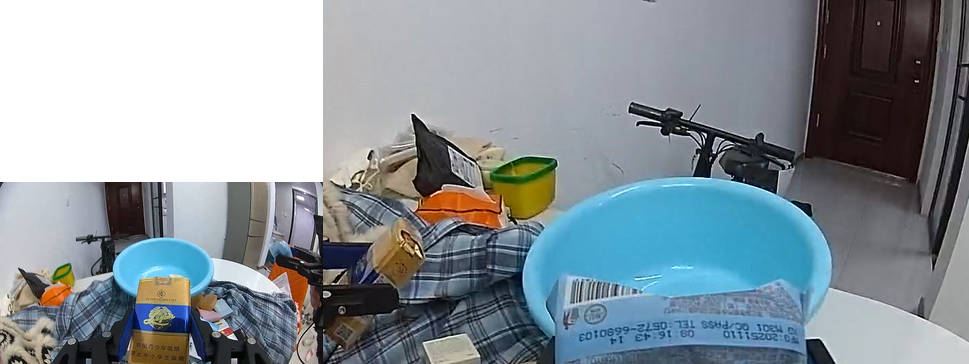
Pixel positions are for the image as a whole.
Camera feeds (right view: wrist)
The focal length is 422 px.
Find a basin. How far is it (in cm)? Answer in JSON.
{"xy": [677, 230], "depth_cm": 55.1}
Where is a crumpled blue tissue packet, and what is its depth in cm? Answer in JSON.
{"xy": [681, 361], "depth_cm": 9.4}
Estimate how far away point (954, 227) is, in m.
1.453
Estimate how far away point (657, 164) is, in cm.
178.1
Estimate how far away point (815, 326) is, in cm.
52.7
